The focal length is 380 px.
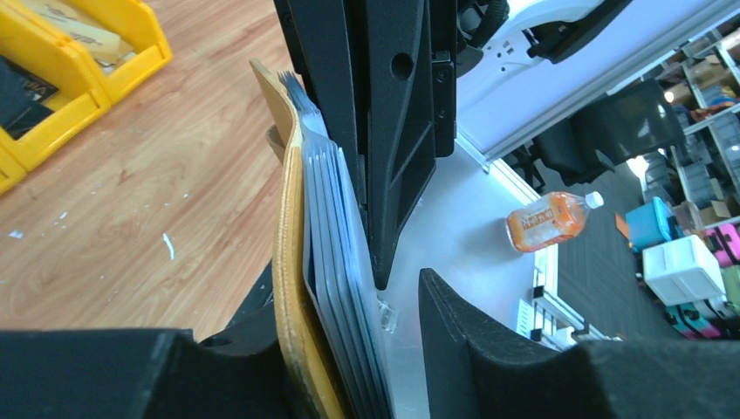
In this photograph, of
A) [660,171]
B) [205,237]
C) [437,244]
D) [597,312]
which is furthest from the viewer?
[660,171]

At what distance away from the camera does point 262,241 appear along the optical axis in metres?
0.521

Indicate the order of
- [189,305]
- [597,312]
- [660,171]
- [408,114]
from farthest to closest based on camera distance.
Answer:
[660,171], [597,312], [189,305], [408,114]

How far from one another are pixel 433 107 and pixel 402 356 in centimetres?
49.0

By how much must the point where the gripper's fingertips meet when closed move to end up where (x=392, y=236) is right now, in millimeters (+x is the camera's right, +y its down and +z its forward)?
(7, -10, -7)

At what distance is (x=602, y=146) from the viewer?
2.279 metres

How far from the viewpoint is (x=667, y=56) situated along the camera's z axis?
2.249 ft

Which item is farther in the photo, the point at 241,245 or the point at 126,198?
the point at 241,245

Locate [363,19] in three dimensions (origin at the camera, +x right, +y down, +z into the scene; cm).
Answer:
(-0.5, -6.8, 13.2)

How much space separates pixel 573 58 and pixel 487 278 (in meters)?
0.467

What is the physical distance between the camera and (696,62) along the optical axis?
4.693 meters

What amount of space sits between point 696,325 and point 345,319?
165.12 inches

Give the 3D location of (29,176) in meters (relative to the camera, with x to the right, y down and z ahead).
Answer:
(-0.369, -0.039, 0.396)

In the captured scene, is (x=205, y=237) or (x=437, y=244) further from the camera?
(x=437, y=244)

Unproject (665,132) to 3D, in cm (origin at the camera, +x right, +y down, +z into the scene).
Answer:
(168.1, -47.3, 216.8)

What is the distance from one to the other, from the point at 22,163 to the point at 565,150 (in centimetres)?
249.4

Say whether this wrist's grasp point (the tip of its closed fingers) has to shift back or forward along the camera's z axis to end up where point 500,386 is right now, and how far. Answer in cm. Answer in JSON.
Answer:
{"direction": "back", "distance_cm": 10.3}

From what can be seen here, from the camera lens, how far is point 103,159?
44.4 cm

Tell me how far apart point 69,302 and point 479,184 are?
0.779 metres

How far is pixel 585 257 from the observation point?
2828 millimetres

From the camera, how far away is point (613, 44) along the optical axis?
69.6 centimetres

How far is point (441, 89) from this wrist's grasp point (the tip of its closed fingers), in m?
0.079

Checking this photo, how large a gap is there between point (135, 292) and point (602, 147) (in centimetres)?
253.1

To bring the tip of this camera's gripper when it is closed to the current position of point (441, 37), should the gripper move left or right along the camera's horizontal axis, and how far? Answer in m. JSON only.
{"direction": "right", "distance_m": 0.027}

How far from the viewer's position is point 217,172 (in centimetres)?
52.3

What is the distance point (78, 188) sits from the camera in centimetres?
41.8

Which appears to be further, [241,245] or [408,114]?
[241,245]
